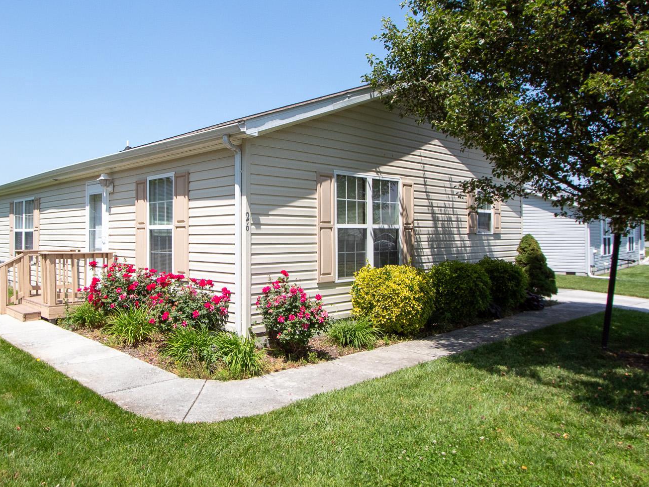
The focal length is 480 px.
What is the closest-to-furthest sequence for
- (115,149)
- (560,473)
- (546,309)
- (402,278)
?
(560,473) → (402,278) → (546,309) → (115,149)

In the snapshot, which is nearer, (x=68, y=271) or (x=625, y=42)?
(x=625, y=42)

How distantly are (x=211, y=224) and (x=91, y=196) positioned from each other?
4.68m

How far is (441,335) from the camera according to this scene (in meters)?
8.27

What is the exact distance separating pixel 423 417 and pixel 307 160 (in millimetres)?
4212

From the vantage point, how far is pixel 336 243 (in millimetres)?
7786

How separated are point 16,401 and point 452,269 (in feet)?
22.6

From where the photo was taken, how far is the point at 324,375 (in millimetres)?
5720

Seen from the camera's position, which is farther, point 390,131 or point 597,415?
point 390,131

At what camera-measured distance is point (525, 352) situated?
700 cm

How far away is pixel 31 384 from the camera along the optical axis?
16.2 feet

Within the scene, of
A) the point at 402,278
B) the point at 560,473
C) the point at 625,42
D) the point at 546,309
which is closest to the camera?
the point at 560,473

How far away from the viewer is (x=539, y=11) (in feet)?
16.6

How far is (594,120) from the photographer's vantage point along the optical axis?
5597mm

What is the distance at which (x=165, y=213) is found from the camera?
310 inches

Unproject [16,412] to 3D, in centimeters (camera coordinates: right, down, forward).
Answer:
(-277, 150, 418)

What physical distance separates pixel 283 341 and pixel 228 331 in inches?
34.6

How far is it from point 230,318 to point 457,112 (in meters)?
4.00

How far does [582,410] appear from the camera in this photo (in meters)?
4.76

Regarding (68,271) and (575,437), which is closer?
(575,437)

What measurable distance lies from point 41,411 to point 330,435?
261cm

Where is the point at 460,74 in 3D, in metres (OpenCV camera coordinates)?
(1.69, -2.12, 5.96)

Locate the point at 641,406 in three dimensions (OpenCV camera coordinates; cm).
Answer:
(307, 157, 491)
